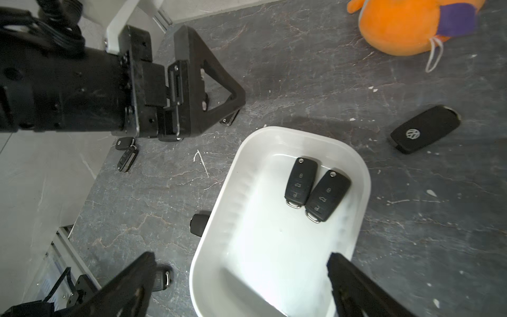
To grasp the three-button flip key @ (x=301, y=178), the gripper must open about 34mm.
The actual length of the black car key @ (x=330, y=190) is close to 69mm.
